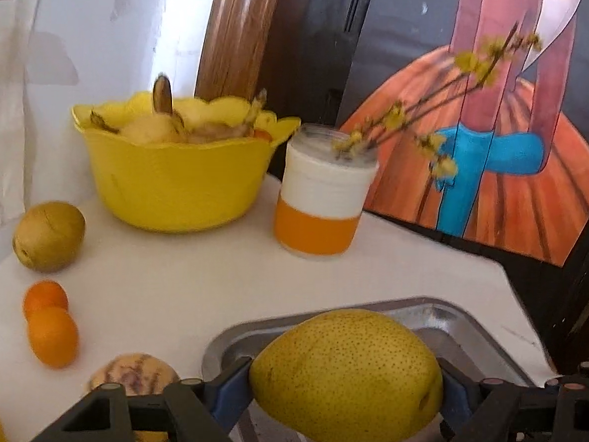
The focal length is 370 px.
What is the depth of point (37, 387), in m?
0.145
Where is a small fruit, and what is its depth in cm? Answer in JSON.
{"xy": [52, 328], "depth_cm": 15.2}
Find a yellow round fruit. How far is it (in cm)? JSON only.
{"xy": [351, 379], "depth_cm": 11.2}
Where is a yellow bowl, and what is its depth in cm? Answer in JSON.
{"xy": [162, 188], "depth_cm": 25.0}
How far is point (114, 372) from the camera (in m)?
0.128
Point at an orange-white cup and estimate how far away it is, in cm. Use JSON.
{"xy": [323, 190], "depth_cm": 29.4}
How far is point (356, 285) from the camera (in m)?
0.316
